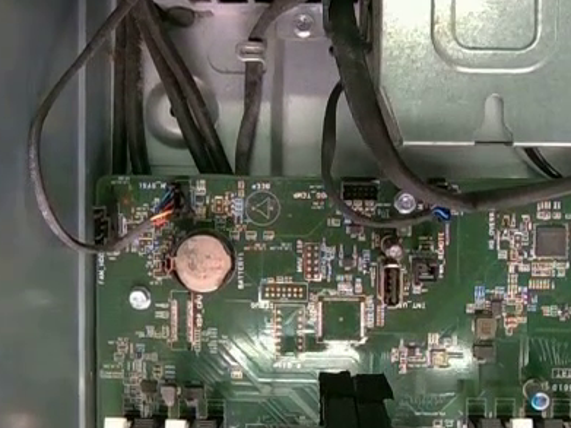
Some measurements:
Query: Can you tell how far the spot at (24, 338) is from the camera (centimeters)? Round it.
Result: 17 centimeters
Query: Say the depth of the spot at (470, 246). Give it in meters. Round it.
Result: 0.20 meters
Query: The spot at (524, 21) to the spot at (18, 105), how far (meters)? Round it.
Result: 0.13 meters
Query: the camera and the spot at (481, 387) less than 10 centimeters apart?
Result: No
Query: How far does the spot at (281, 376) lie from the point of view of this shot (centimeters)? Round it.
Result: 21 centimeters
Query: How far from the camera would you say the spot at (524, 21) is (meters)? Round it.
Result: 0.12 meters
